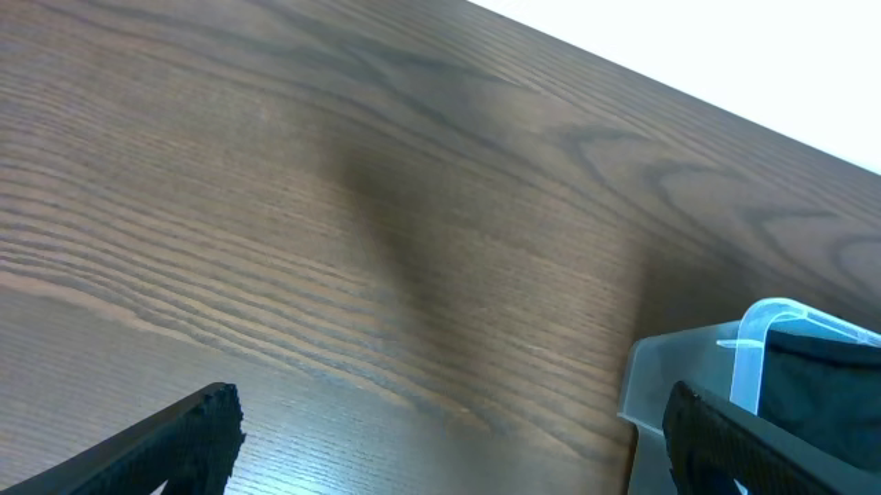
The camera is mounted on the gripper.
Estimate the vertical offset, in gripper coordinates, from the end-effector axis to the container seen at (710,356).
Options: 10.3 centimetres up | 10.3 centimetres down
10.3 centimetres down
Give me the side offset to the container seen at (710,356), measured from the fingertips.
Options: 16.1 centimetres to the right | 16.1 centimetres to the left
16.1 centimetres to the right
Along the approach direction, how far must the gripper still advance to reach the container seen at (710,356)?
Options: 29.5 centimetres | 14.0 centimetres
14.0 centimetres
